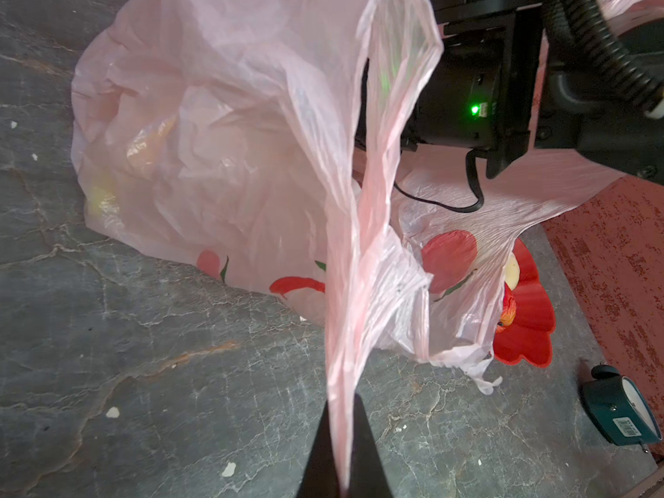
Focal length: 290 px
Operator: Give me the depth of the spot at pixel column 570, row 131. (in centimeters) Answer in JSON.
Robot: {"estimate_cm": 13.8}
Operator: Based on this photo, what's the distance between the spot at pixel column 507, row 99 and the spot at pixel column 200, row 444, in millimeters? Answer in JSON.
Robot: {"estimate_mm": 268}
